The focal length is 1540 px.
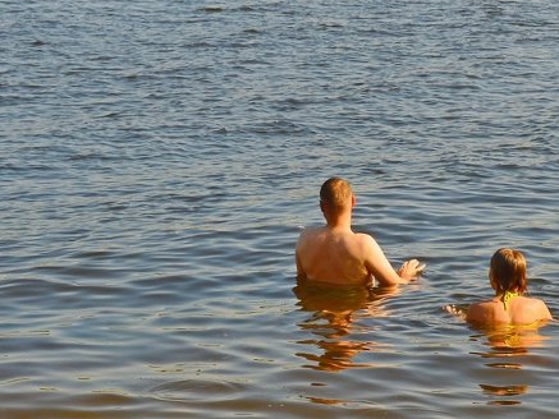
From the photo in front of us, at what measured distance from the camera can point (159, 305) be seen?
10583 millimetres

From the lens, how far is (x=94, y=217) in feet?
43.5

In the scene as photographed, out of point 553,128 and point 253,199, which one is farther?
point 553,128

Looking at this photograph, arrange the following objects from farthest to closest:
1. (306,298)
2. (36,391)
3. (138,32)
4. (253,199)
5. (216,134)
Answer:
(138,32), (216,134), (253,199), (306,298), (36,391)

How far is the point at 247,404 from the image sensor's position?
842 centimetres

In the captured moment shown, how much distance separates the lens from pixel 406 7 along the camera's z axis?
3016 centimetres

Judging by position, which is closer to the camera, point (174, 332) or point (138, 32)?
point (174, 332)

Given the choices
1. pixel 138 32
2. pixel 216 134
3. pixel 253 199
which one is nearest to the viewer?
pixel 253 199

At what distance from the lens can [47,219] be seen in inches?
522

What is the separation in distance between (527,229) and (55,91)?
9.35 m

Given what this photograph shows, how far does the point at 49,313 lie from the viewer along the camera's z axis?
10.3 metres

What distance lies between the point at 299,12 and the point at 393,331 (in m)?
20.2

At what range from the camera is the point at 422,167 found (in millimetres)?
15435

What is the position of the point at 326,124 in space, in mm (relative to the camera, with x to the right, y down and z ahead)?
(549, -983, 17901)

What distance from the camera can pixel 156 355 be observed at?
933 cm

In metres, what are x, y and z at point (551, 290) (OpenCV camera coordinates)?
(1.93, 0.58, 10.88)

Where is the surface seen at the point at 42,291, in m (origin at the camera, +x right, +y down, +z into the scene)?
(-1.66, 0.58, 10.89)

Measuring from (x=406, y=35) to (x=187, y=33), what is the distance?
3724 millimetres

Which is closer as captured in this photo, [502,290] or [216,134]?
[502,290]

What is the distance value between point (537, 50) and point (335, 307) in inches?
566

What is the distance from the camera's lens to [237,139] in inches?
669

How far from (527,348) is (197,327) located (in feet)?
6.98

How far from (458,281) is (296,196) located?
3244mm
